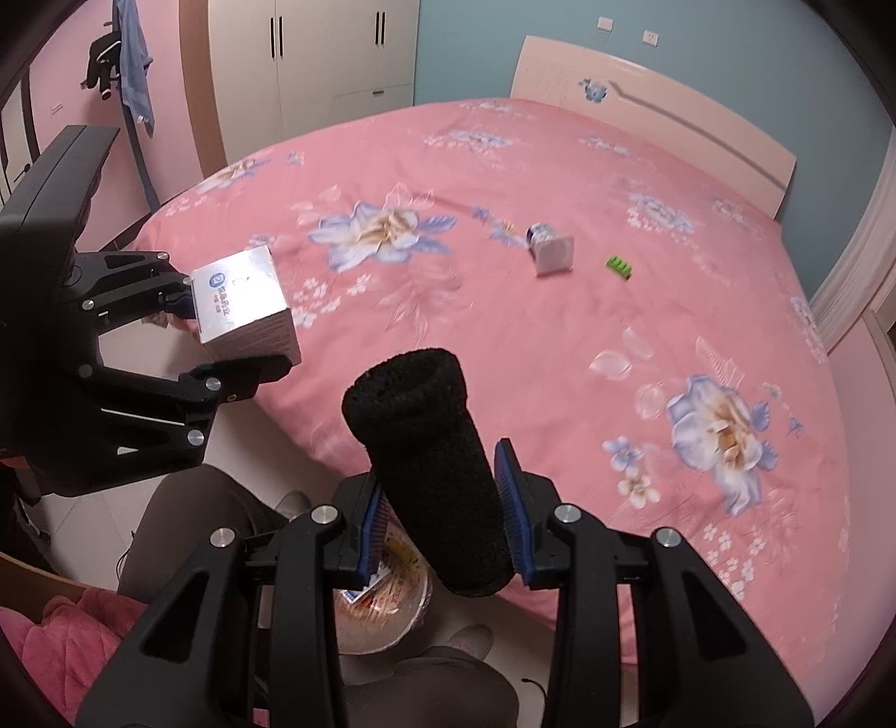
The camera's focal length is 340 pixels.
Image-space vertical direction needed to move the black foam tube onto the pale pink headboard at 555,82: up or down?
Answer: up
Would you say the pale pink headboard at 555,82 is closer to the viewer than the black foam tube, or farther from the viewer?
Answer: farther
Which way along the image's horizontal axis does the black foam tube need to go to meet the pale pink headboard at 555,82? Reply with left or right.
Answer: right
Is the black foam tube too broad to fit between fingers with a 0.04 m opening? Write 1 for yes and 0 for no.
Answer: 0
